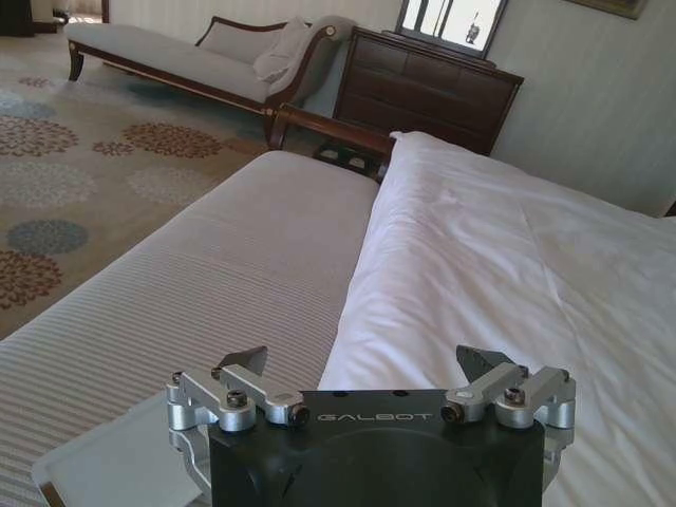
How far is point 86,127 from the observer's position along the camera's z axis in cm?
235.3

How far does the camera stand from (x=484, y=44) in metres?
2.996

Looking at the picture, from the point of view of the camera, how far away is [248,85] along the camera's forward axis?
9.099ft

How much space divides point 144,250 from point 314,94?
279.1 centimetres

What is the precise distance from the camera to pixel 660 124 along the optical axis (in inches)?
119.09

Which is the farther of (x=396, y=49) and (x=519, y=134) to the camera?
(x=519, y=134)

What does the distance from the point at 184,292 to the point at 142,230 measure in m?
1.053

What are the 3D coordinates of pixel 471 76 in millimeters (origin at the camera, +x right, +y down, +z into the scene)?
(865, -1192, 2720)

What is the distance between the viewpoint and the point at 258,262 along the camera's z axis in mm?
894

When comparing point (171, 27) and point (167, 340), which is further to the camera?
point (171, 27)

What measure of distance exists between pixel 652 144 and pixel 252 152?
115.62 inches

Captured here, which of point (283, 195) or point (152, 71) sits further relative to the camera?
point (152, 71)

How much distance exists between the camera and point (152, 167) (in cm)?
215.6

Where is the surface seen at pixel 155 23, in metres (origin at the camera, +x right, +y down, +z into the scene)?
(-1.511, -1.924, 3.390)

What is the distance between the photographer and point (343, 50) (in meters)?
3.099

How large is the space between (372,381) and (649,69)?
139.32 inches

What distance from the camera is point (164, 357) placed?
61.9 cm

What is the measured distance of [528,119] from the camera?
319.2cm

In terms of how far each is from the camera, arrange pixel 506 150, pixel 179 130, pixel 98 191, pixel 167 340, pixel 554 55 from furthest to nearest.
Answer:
pixel 506 150
pixel 554 55
pixel 179 130
pixel 98 191
pixel 167 340

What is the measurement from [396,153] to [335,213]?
0.410 meters

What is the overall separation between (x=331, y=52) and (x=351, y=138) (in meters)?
1.644

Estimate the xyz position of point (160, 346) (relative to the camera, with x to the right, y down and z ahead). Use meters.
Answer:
(-0.275, 0.136, 0.633)

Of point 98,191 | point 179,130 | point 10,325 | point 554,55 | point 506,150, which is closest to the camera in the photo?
point 10,325
